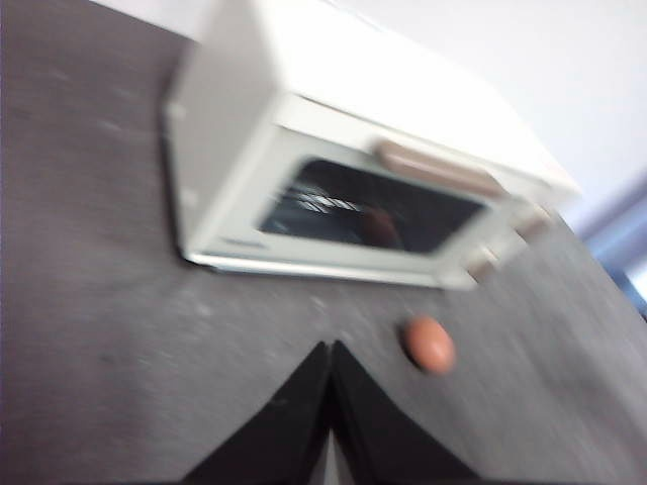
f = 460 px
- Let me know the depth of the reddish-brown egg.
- 47.4 cm.
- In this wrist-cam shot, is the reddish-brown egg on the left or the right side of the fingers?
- Right.
